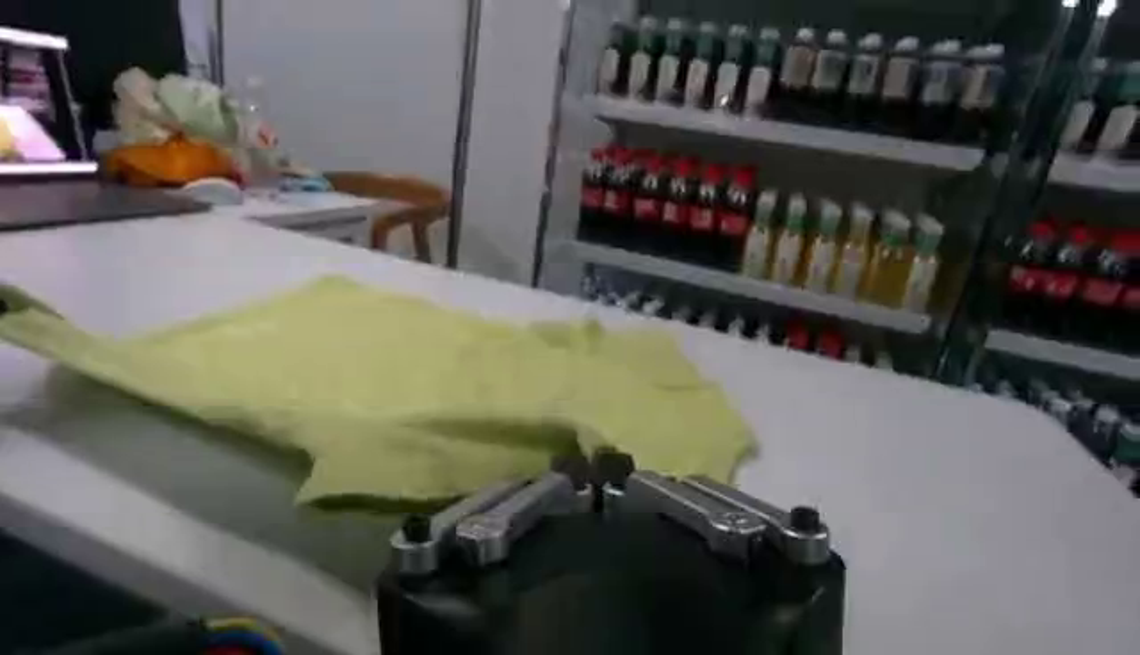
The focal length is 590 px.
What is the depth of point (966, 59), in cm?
118.0
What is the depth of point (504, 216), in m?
2.216
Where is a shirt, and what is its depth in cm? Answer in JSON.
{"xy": [392, 383], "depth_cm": 49.3}
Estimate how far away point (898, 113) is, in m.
1.264
